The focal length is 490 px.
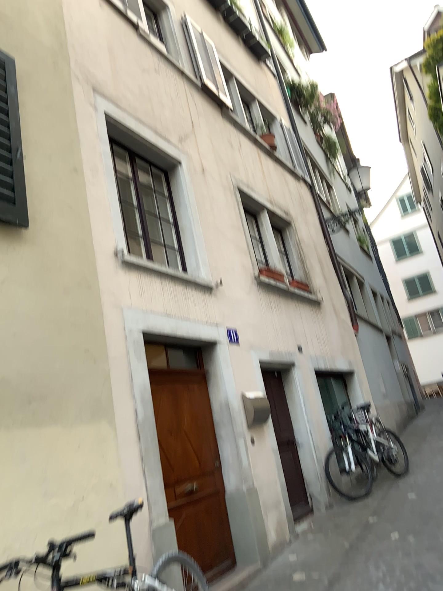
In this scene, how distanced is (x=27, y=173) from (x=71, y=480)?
77.6 inches

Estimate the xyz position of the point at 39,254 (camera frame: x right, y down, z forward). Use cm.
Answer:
(-117, -25, 314)

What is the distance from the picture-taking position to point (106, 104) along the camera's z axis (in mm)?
4535

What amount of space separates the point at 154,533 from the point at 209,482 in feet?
3.80

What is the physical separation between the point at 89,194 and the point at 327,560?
11.7ft

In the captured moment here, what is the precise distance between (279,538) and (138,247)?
3032 millimetres

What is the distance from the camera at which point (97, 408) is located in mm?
3186

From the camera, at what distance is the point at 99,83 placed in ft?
14.8

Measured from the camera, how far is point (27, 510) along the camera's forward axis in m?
2.52

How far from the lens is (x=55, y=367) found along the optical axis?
298 cm

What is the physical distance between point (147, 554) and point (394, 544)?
2.21m

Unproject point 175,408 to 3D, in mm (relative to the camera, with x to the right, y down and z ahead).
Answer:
(-402, 980, 4219)

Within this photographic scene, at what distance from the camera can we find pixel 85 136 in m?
4.01

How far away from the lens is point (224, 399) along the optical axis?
463 centimetres

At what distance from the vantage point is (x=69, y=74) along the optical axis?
3982 mm

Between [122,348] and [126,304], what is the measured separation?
39 cm

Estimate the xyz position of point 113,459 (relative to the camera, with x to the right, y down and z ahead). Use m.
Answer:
(-0.70, 1.06, 3.17)

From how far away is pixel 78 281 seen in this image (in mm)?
3422

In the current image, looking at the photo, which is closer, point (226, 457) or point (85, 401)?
point (85, 401)
